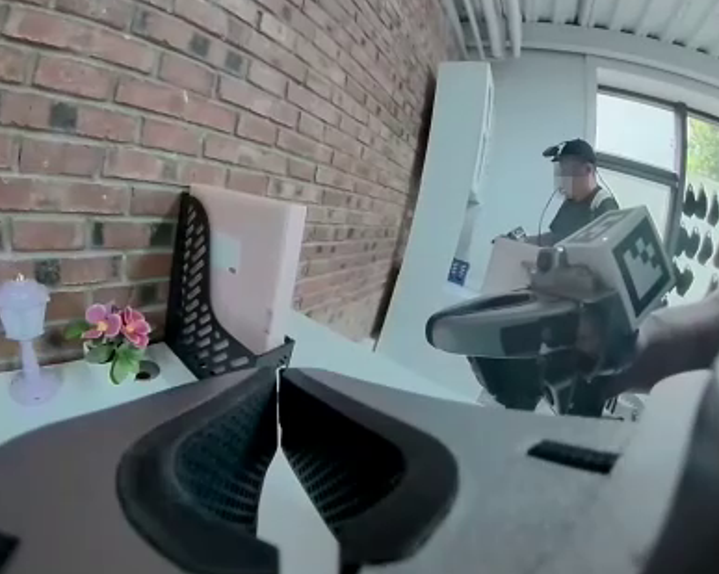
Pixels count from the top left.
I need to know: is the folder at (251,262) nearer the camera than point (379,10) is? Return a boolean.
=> True
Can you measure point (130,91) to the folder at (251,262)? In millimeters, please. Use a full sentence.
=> The folder at (251,262) lies at a distance from point (130,91) of about 325 mm.
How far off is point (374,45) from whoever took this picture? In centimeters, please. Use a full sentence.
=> The depth of point (374,45) is 76.6 cm.
